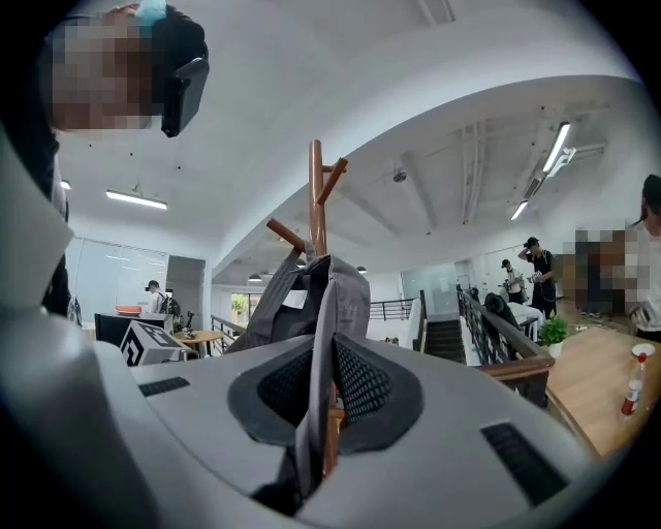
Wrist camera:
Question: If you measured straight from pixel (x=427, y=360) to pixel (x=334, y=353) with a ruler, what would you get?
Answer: 2.3in

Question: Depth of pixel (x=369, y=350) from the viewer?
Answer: 3.1in

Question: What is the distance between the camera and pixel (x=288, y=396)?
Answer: 2.6in

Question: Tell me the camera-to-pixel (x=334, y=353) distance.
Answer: 3.8in

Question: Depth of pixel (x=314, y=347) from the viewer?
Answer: 3.6in

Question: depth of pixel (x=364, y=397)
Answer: 2.5in

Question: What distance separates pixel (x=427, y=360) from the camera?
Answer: 2.6in

